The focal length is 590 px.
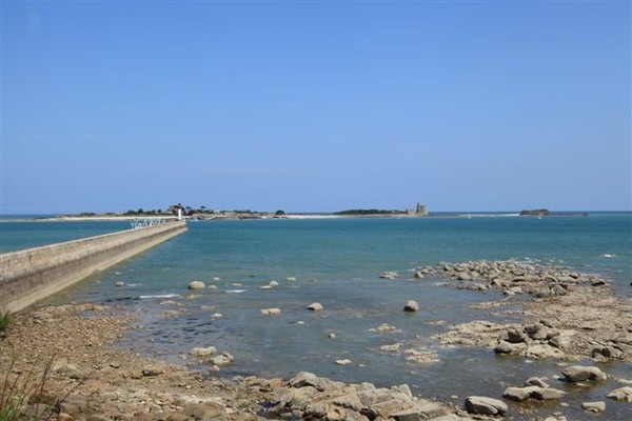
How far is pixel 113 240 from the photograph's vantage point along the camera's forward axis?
42.7 meters

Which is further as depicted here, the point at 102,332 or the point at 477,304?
the point at 477,304

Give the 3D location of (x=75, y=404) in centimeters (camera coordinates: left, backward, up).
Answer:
(370, -914, -299)

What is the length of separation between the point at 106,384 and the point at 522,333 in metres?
10.6

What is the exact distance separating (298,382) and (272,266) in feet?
92.7

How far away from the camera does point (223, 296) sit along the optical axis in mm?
25281

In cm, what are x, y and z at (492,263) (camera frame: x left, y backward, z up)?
(-1157, -3894, -349)

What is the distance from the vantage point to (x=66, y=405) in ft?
29.4

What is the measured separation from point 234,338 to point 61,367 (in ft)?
17.4

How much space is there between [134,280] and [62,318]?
486 inches

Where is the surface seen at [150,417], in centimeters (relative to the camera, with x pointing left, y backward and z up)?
(255, -914, -319)

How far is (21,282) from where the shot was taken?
22.0 m

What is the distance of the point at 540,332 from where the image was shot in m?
16.0

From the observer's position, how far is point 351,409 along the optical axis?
9836 mm

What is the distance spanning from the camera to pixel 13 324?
58.7 ft

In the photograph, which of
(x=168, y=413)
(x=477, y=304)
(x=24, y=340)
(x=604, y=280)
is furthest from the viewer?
(x=604, y=280)

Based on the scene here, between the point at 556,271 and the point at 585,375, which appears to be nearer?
the point at 585,375

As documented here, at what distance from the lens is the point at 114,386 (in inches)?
441

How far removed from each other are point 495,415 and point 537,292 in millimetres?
16402

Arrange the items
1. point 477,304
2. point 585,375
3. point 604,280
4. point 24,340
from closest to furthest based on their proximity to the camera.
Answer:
point 585,375 < point 24,340 < point 477,304 < point 604,280

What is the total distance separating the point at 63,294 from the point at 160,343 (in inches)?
475

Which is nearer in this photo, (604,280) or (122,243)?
(604,280)

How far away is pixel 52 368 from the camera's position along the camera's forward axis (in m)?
12.2
